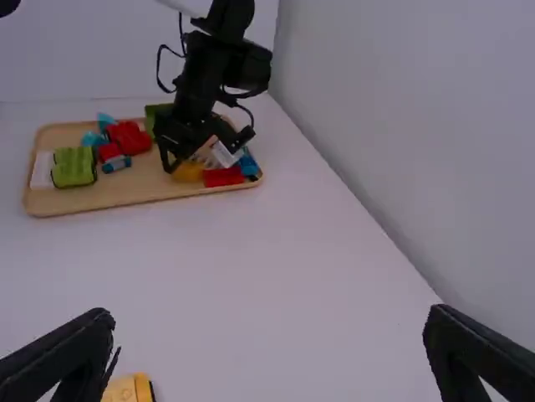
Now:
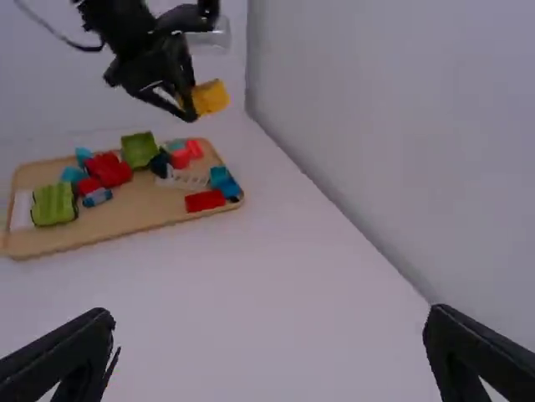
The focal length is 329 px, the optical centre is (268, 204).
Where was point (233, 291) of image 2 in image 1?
[245, 268]
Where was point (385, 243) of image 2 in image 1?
[402, 236]
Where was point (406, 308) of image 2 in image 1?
[419, 302]
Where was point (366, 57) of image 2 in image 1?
[403, 41]
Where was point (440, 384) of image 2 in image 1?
on the gripper
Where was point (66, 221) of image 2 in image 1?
[85, 184]
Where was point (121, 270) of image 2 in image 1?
[135, 237]
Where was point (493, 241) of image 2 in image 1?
[519, 242]
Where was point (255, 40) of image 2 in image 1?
[286, 19]
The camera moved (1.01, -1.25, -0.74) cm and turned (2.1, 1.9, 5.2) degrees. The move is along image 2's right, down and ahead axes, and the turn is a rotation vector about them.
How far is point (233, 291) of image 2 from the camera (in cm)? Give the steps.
In image 1: (245, 268)
Lens distortion: small
Without the rotation = (245, 268) rotated by (-2.1, -1.9, -5.2) degrees = (240, 283)
Shift in y = 283 - 291 = -8 px, too small to triangulate
Estimated depth ≈ 45.0 cm
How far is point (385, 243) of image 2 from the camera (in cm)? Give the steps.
In image 1: (402, 236)
Lens distortion: small
Without the rotation = (402, 236) rotated by (-2.1, -1.9, -5.2) degrees = (393, 236)
Shift in x = 393 - 385 = 8 px, too small to triangulate
Estimated depth ≈ 55.1 cm
